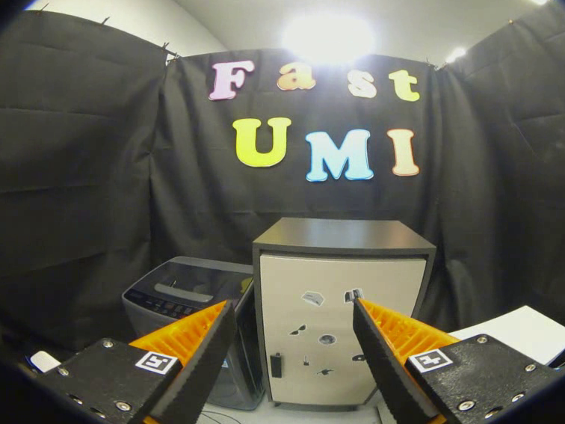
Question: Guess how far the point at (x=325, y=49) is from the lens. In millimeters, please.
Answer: 1236

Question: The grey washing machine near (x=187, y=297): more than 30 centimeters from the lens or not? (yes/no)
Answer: Yes.

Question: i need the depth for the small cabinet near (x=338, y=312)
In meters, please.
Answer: 0.519

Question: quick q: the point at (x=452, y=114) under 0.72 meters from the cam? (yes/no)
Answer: No.

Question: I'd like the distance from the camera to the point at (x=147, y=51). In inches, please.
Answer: 38.1

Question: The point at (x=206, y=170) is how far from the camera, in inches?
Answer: 50.4

